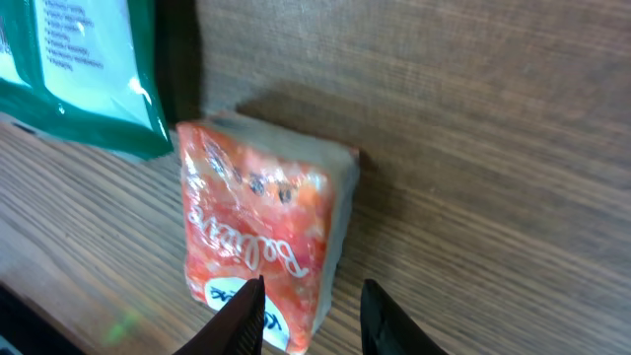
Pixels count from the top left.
Q1. Can you tell how much farther the camera is from the spot at pixel (x=62, y=338) than from the spot at pixel (x=445, y=125) in meters? Answer in JSON.
A1. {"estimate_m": 0.206}

Q2. I need to know if the spot at pixel (x=390, y=321) is closer than 0.1m to the camera. Answer in JSON.
A2. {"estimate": true}

Q3. So how far away from us is the spot at pixel (x=532, y=295) in this picture in meters? Answer in JSON.
A3. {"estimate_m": 0.092}

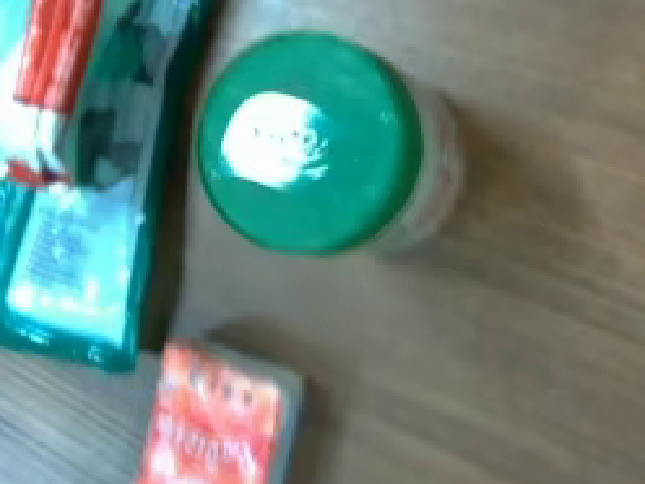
Q4. Can you tell how much farther the camera is from the spot at pixel (x=232, y=277) than from the spot at pixel (x=323, y=134) in meters? Answer in JSON.
A4. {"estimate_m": 0.108}

Q5. I need to know if the spot at pixel (x=500, y=451) is closer than 0.2m to the camera. Answer in JSON.
A5. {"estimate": false}

Q6. So how far away from us is the spot at pixel (x=204, y=3) in this picture in meters? Answer in JSON.
A6. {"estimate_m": 0.342}

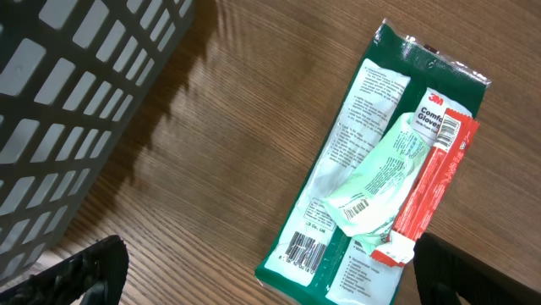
Q7. I need to know if the spot at pixel (x=86, y=232) is closer than 0.18m to the camera. Answer in JSON.
A7. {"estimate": false}

Q8. So how far away from us is the spot at pixel (x=172, y=171) in this picture in meters? Answer in JSON.
A8. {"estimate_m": 0.285}

